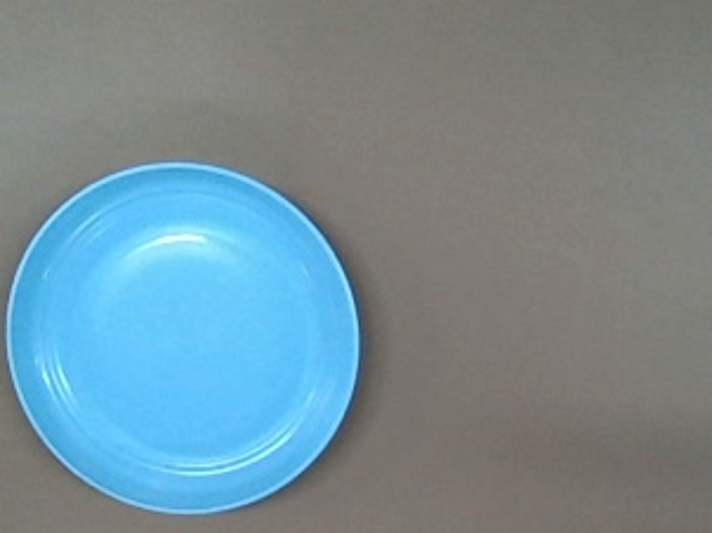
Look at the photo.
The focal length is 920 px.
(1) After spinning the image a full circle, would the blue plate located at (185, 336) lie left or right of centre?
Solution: left
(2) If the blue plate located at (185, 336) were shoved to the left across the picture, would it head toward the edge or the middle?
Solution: the edge
